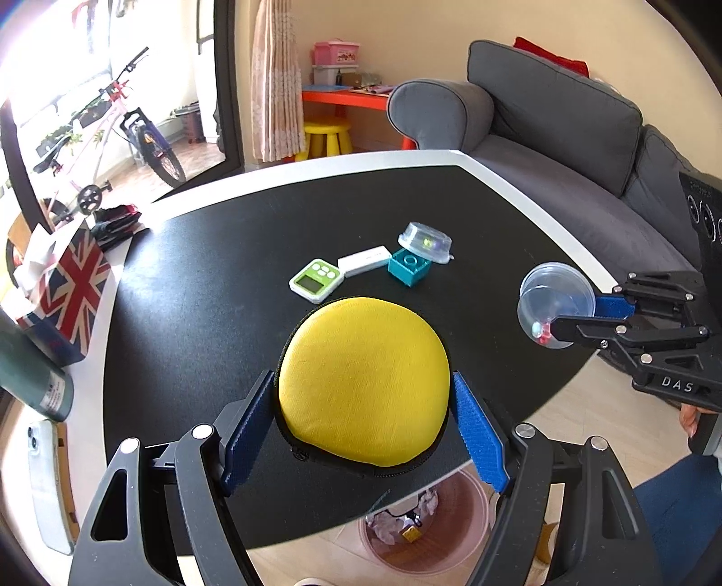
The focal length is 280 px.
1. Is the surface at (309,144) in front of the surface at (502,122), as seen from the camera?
No.
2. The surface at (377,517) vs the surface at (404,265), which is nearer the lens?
The surface at (404,265).
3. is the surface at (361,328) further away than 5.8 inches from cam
No.
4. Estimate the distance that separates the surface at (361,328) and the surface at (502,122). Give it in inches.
47.2 inches.
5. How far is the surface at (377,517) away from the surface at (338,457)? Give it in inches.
21.2 inches.
